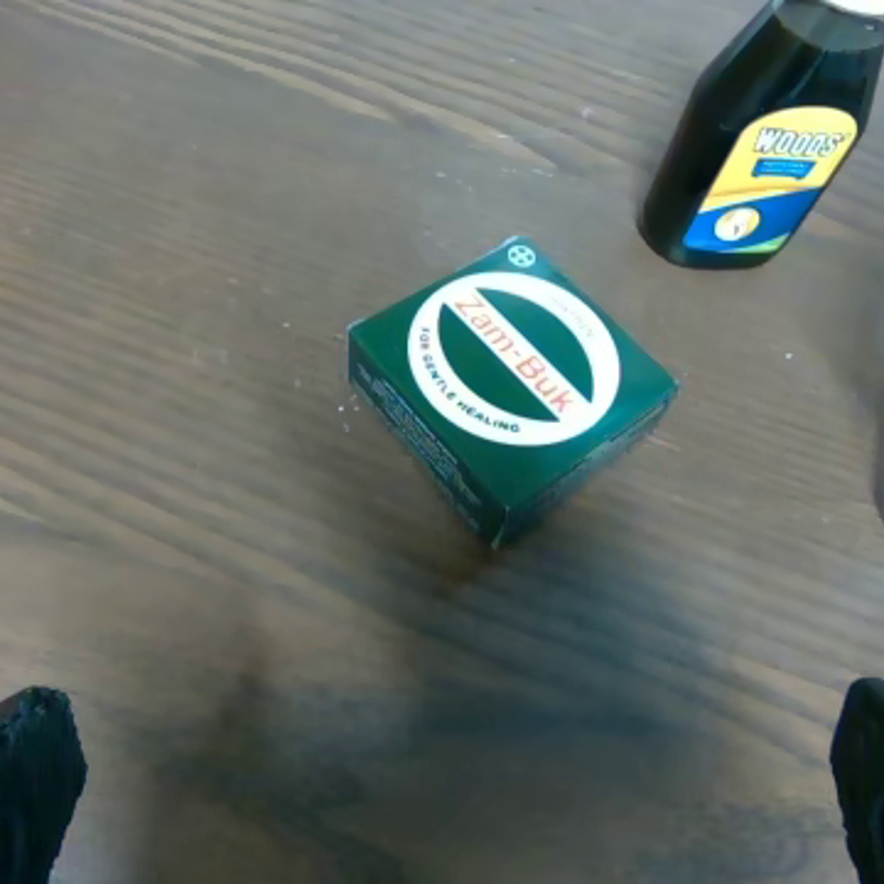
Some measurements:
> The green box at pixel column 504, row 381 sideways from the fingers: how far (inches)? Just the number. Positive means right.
+0.7
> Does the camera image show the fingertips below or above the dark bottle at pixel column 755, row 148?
below
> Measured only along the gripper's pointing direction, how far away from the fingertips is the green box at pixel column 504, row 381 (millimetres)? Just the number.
120
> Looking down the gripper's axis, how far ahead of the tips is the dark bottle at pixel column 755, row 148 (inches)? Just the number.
6.8
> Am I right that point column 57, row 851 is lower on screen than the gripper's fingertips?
yes
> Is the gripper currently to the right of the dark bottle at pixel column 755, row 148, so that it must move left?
no
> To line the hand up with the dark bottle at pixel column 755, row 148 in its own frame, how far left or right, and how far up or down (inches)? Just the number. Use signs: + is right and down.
[+3.6, -1.9]
